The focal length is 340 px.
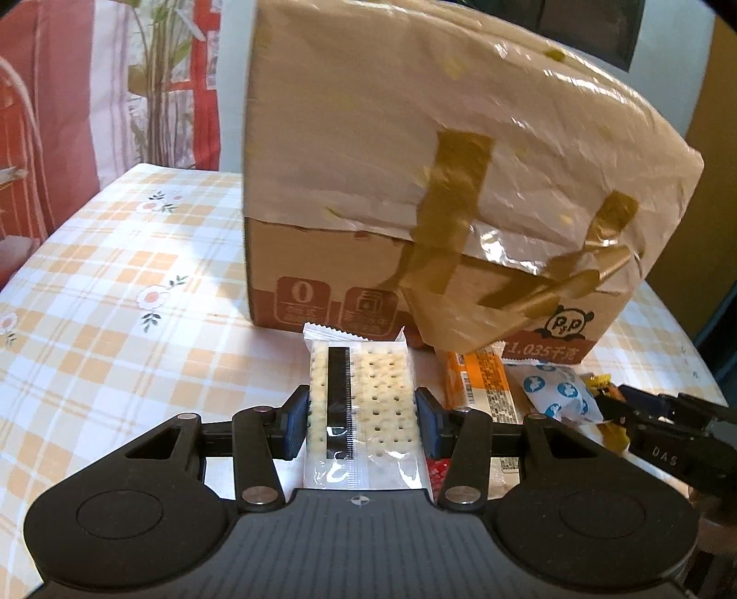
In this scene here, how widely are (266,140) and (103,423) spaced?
194mm

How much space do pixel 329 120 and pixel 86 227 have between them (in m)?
0.347

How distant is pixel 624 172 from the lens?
5.63 inches

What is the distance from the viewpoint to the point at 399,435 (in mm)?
119

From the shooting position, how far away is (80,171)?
1.118 feet

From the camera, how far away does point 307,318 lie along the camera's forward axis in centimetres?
23.6

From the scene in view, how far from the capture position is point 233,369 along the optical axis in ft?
0.711

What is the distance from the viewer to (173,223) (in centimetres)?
32.8

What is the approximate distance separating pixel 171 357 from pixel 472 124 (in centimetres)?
23.2

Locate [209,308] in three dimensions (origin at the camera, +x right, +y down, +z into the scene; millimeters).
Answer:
(-118, -3, 251)

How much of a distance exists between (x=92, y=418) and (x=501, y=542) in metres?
0.231

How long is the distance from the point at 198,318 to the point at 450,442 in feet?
0.698

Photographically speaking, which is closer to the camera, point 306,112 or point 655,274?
point 306,112

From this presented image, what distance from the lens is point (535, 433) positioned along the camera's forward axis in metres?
0.082

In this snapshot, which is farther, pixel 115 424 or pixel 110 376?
pixel 110 376

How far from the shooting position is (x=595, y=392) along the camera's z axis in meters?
0.229

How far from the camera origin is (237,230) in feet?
1.098

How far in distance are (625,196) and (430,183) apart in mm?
126

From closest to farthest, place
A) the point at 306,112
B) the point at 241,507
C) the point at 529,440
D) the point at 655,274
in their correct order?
the point at 241,507
the point at 529,440
the point at 306,112
the point at 655,274

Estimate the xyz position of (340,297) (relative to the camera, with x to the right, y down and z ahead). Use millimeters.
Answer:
(-13, -9, 222)

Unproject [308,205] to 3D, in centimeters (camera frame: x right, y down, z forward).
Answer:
(-2.8, -5.7, 17.7)

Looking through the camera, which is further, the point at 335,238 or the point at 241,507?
the point at 335,238

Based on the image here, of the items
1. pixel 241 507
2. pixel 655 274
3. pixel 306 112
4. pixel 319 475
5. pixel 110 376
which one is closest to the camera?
pixel 241 507
